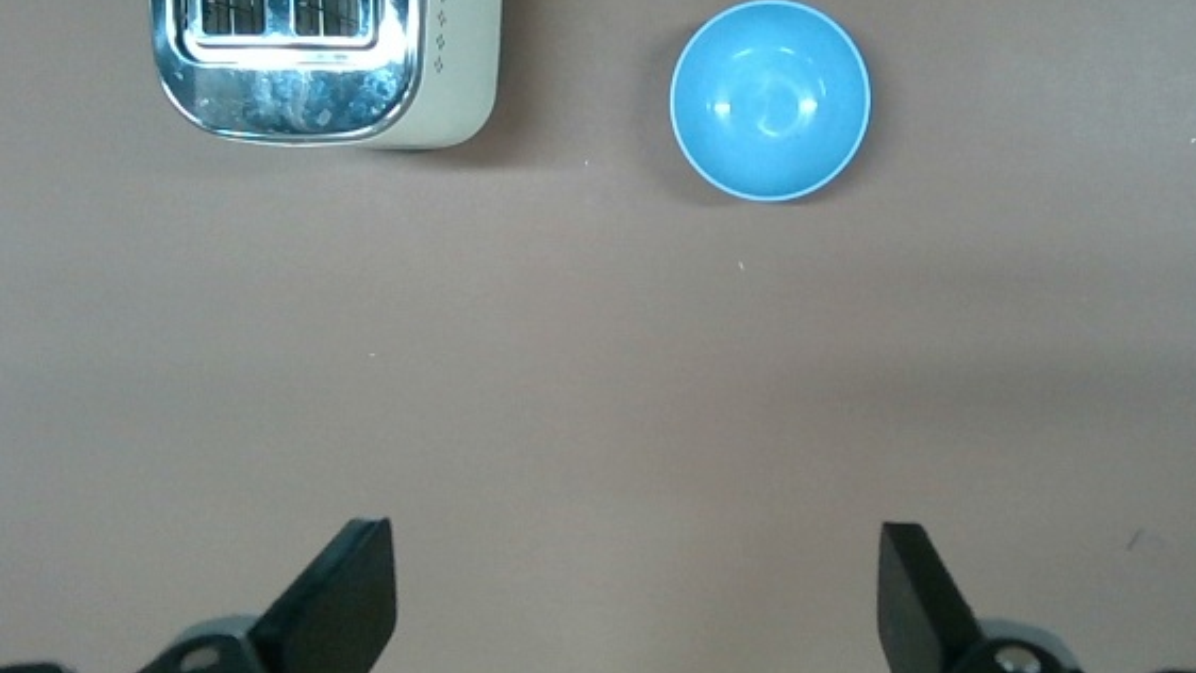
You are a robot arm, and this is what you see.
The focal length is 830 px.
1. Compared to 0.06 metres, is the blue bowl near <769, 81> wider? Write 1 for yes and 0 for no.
1
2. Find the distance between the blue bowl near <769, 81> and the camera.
roughly 23.0 inches
